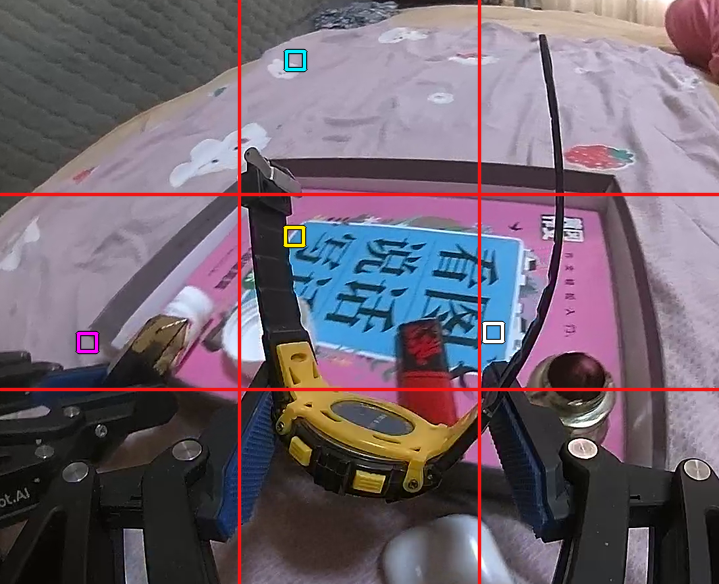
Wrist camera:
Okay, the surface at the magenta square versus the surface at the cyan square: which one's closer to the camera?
The surface at the magenta square.
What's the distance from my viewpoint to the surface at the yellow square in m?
0.308 meters.
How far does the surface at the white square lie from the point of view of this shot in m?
0.206 meters.
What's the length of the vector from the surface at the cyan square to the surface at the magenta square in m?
0.731 meters.
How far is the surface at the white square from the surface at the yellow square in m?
0.170 meters.
